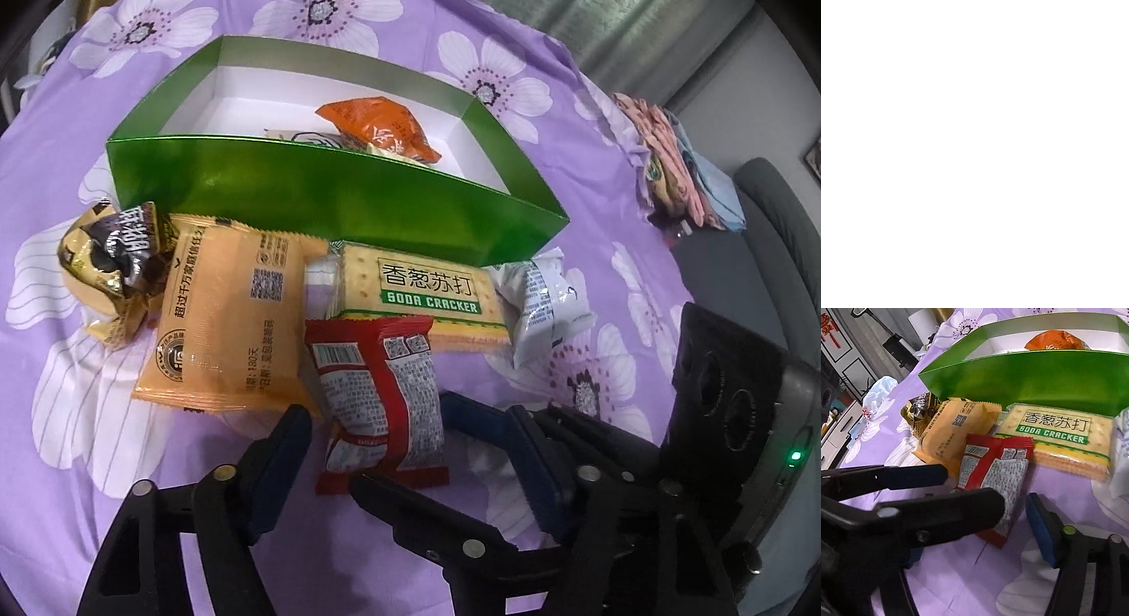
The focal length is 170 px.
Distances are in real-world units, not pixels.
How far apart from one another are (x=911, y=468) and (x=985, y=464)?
6.0 cm

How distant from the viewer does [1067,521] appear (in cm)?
9.6

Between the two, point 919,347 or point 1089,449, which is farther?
point 919,347

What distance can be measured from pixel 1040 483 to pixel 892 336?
55.96 inches

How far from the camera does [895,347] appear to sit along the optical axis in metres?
0.979

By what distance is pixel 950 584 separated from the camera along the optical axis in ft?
0.330

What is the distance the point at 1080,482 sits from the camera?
4.21 inches

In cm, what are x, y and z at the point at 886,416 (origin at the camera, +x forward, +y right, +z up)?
(33.7, -19.9, 9.8)

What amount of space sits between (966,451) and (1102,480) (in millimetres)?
113

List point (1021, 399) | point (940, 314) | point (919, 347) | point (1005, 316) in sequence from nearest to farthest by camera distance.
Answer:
point (1021, 399), point (1005, 316), point (940, 314), point (919, 347)

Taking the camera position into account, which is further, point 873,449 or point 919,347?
point 919,347

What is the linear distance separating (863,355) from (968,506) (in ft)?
8.506

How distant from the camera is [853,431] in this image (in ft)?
2.707

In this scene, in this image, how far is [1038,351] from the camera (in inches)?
4.09

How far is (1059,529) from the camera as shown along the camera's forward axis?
7.6 centimetres

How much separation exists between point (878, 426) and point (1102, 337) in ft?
1.550

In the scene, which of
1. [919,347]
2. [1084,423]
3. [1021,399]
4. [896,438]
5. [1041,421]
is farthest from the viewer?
[919,347]

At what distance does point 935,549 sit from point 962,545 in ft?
0.082

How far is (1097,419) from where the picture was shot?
0.110m

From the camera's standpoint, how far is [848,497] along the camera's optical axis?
97 millimetres

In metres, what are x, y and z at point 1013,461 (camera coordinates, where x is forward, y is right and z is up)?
(0.122, 0.028, 0.000)

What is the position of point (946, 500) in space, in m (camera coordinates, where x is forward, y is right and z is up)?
(0.060, -0.010, -0.014)

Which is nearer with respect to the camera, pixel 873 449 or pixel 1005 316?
pixel 873 449
